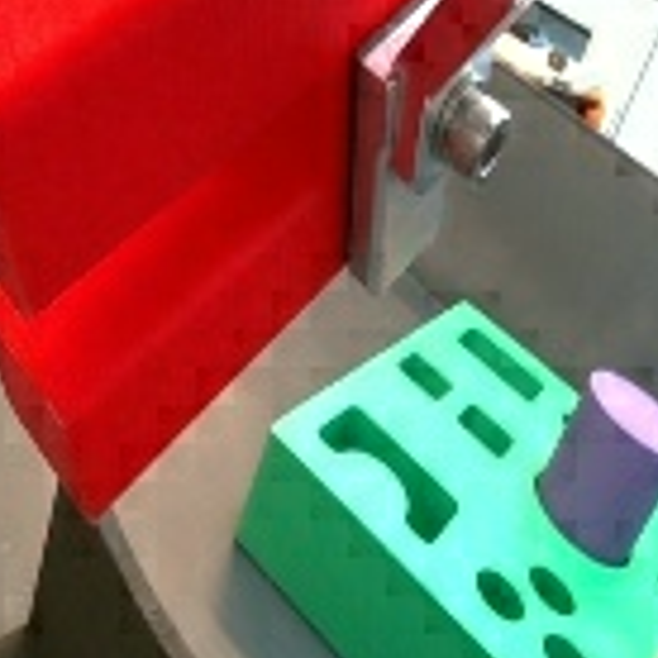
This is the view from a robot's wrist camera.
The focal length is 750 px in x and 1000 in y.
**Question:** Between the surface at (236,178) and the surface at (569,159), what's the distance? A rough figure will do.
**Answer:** ~509 mm

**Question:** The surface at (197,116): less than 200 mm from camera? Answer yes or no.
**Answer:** Yes

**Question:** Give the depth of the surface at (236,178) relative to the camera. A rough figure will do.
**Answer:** ~113 mm

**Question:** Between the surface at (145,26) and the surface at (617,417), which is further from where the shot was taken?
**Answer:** The surface at (617,417)

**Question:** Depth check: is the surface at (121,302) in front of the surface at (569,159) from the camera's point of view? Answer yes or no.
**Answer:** Yes

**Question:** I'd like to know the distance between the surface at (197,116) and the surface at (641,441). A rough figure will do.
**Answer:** ~294 mm

